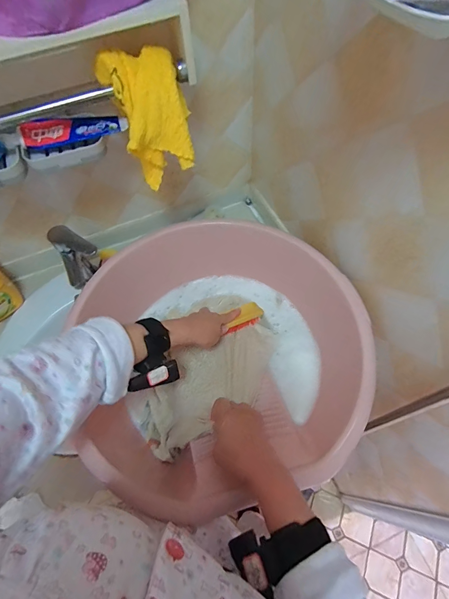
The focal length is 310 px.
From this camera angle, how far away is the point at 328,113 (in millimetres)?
443

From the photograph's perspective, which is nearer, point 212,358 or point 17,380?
point 17,380

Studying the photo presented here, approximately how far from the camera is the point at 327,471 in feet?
1.317

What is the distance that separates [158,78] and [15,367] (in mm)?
413

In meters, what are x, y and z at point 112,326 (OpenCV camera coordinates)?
(-0.133, 0.032, 0.377)

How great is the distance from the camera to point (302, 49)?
17.38 inches

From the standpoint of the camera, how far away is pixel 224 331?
55.3 cm

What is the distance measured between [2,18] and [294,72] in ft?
1.269

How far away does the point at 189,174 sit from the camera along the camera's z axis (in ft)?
2.404

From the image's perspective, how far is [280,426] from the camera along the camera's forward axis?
0.446 meters

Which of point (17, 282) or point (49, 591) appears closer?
point (49, 591)

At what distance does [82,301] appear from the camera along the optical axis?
519 mm

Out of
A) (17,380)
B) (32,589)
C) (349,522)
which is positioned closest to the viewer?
(32,589)

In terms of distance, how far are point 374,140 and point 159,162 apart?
318 mm

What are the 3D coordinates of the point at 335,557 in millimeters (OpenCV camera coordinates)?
(101, 234, 286)

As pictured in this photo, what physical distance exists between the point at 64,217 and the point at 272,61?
518 mm

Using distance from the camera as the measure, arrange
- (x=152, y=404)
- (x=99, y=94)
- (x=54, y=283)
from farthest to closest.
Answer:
1. (x=54, y=283)
2. (x=152, y=404)
3. (x=99, y=94)

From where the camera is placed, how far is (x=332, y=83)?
1.344 ft

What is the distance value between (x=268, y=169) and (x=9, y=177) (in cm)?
50.4

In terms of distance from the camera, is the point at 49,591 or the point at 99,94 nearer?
the point at 49,591

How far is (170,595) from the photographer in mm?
207

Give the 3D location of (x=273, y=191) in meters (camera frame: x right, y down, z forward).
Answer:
(0.114, -0.252, 0.733)

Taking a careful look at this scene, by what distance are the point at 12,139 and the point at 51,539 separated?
54.5cm
